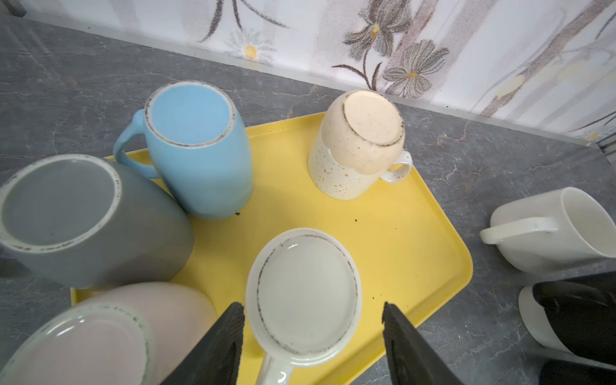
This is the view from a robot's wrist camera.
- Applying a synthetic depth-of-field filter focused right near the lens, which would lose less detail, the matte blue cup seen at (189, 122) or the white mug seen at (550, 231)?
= the matte blue cup
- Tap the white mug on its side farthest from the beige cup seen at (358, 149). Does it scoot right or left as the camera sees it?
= left
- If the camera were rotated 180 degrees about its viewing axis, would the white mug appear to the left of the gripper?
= yes
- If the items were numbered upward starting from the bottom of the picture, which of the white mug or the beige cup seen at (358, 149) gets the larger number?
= the beige cup
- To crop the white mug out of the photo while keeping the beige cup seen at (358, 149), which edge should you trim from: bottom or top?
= bottom
